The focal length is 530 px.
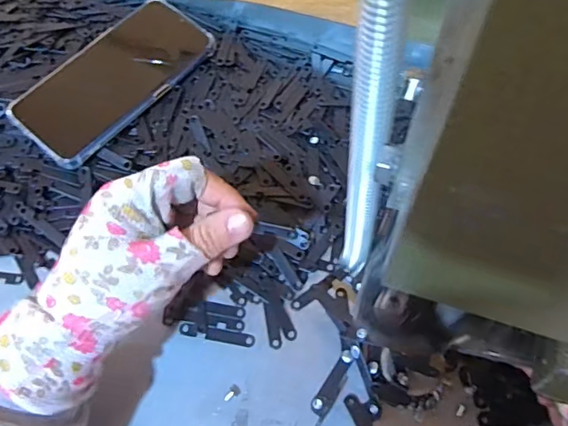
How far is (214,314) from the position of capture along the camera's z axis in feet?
1.23

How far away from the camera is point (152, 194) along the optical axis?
10.83 inches

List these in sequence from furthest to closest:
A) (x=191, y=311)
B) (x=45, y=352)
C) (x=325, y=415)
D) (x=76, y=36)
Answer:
(x=76, y=36) > (x=191, y=311) > (x=325, y=415) > (x=45, y=352)

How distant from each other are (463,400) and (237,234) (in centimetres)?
18.6

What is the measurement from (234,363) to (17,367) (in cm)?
14.1

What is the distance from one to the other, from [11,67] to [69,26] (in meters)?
0.06

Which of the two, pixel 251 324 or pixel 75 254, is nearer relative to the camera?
pixel 75 254

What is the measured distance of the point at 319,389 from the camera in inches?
13.68

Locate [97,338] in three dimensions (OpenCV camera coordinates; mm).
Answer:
(-95, 64, 271)

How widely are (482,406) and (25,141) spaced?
382 millimetres

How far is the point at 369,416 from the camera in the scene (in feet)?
1.11

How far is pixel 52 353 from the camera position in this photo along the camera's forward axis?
26.5cm

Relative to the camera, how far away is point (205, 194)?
28.4 centimetres

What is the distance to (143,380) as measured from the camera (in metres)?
0.35

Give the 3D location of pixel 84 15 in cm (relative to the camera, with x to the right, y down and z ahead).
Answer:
(-17.9, -17.7, 47.9)

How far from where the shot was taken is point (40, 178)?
0.41 m

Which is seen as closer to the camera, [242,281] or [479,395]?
[479,395]

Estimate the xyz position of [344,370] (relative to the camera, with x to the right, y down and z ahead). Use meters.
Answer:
(0.040, 0.104, 0.354)

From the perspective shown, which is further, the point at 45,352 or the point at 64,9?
the point at 64,9

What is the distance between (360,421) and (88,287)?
0.19 meters

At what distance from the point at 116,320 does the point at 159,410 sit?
0.11 metres

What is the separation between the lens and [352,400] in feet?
1.13

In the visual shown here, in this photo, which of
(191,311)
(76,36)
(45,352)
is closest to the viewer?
(45,352)
